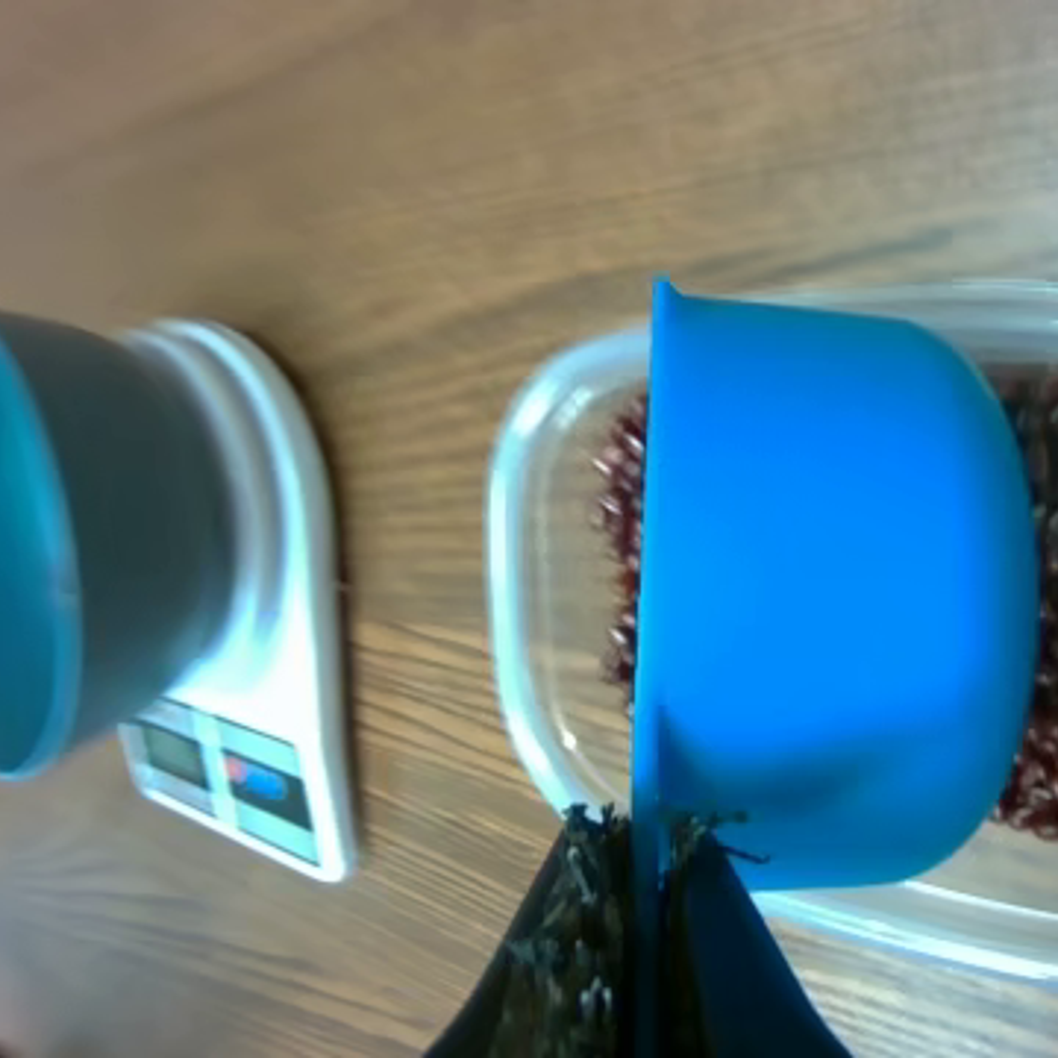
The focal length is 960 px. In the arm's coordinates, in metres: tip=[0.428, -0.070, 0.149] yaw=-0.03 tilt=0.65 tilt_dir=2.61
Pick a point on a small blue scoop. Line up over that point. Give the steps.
Small blue scoop: at (836, 612)
Where the gripper would land: (741, 816)
Offset right in the image ≈ 0.006 m
Offset up in the image ≈ 0.022 m
Image right, in the arm's axes = (cos(yaw), sin(yaw)) = (cos(-0.03), sin(-0.03)) = (1.000, -0.030)
Image up, in the arm's axes = (-sin(yaw), cos(yaw)) = (0.030, 1.000)
Move = offset right * image right + offset up * image up = 0.006 * (1.000, -0.030) + 0.022 * (0.030, 1.000) = (0.007, 0.022) m
Target = tip + move = (0.428, -0.070) + (0.007, 0.022) = (0.435, -0.048) m
Length of the move = sqrt(0.007^2 + 0.022^2) = 0.023 m
Already lined up (within 0.02 m)? 0.023 >= 0.02, so no
